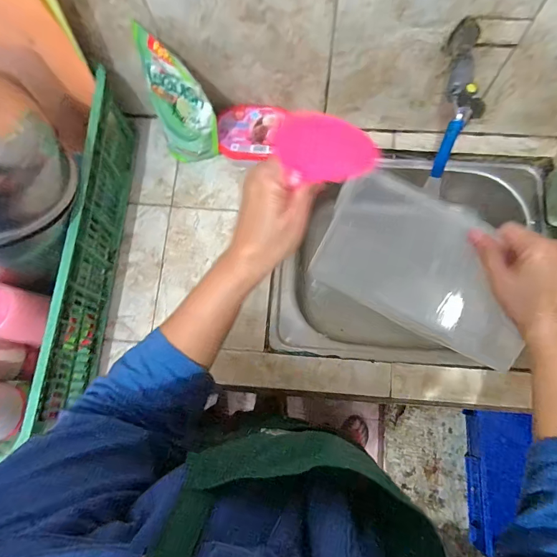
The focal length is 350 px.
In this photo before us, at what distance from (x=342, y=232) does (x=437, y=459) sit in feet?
2.949

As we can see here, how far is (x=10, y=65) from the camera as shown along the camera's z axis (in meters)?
0.533

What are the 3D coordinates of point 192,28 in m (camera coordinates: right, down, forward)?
(-0.118, -0.340, 0.520)

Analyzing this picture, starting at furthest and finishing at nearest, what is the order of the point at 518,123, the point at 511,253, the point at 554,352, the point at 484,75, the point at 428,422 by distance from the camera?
1. the point at 428,422
2. the point at 518,123
3. the point at 484,75
4. the point at 511,253
5. the point at 554,352

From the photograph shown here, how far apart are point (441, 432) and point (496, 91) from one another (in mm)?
1022

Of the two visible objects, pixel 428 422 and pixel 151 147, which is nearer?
pixel 151 147

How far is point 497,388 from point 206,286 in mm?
485

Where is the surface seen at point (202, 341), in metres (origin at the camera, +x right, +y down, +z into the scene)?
(-0.073, 0.062, 0.335)

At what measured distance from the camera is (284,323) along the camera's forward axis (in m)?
0.604

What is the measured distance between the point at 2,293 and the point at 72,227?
118 mm

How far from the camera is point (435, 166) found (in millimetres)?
513

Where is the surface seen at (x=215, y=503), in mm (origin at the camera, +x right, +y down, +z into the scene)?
(-40, 145, 213)

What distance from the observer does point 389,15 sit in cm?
47.7

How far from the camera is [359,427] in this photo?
1.212 metres

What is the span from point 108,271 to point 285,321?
31.6 cm

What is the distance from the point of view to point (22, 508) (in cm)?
19.0

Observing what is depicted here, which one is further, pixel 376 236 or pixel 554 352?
pixel 376 236

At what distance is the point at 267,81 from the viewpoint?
1.979 feet

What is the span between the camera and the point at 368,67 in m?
0.554

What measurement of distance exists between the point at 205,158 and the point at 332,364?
17.07 inches

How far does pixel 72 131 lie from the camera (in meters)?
0.591

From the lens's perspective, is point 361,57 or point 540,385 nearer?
point 540,385

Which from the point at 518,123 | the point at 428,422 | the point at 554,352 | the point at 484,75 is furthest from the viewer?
the point at 428,422
